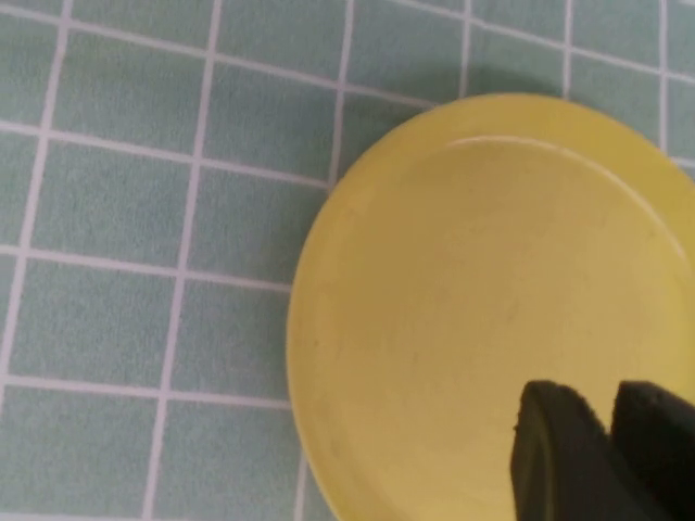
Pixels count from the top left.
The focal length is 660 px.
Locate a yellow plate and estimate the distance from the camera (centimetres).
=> (478, 282), 25 cm
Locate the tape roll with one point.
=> tape roll not visible
